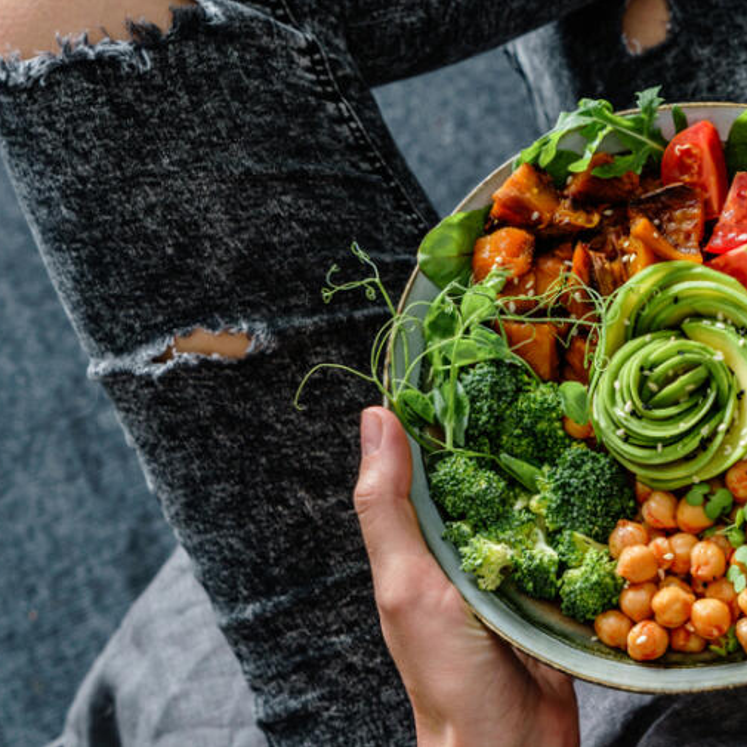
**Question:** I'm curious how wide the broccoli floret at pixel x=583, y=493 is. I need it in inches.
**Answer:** roughly 1.4 in

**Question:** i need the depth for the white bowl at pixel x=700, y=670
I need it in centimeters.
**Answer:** roughly 44.8 cm

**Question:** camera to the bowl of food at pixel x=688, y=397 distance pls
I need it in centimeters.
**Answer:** roughly 44.2 cm

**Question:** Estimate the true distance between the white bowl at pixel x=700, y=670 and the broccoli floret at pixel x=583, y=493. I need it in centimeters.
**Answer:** roughly 7.3 cm

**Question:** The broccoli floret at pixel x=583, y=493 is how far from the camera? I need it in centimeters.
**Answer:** roughly 45.6 cm

